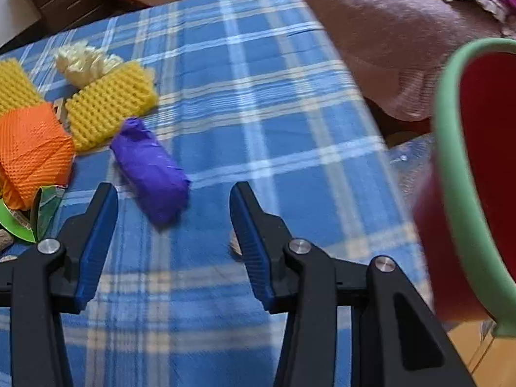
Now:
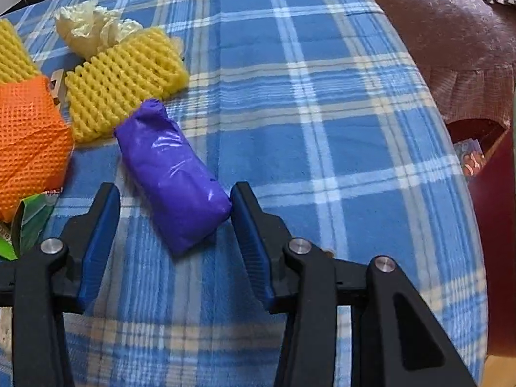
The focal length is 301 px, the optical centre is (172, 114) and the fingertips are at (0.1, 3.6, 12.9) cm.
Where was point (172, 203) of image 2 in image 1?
[150, 188]
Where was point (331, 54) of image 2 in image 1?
[271, 69]
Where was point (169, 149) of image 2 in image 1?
[146, 152]
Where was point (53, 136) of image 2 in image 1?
[59, 144]
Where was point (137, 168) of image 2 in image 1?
[125, 167]
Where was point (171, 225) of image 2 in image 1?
[150, 203]
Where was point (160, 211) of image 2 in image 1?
[142, 194]
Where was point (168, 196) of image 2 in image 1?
[147, 183]
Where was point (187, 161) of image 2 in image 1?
[159, 158]
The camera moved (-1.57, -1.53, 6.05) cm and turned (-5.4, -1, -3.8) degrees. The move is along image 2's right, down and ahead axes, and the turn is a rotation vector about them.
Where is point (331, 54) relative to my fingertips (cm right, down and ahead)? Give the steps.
Same point in image 1: (271, 69)
Lens distortion: too large to triangulate
Estimated depth ≈ 18.2 cm
Right of the camera ≈ 10.9 cm
Down from the camera ≈ -4.0 cm
From the fingertips = (right, down, depth) − fingertips = (10.9, -4.0, 18.2) − (0.1, 3.6, 12.9) = (10.8, -7.6, 5.3) cm
Is that point where the fingertips would close? no
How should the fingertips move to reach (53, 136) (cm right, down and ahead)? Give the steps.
Same point in image 1: (59, 144)
Lens distortion: small
Corrected for the turn = (59, 144) rotated by (5.4, 1, 3.8) degrees = (65, 108)
Disparity in y = 108 − 136 = -28 px
Pixels from centre = 108 − 114 = -6 px
Depth = (focal length × move down − pixels from centre × move ahead) ÷ disparity = (301 × (-1.53) − (-6) × 6.05) ÷ (-28) = (-460.53 − (-36.3)) ÷ (-28) = -424.23 ÷ (-28) = 15.2 cm
Right of the camera ≈ -6.4 cm
Down from the camera ≈ 1.2 cm
From the fingertips = (right, down, depth) − fingertips = (-6.4, 1.2, 15.2) − (0.1, 3.6, 12.9) = (-6.5, -2.4, 2.3) cm
Is that point where the fingertips would close? no
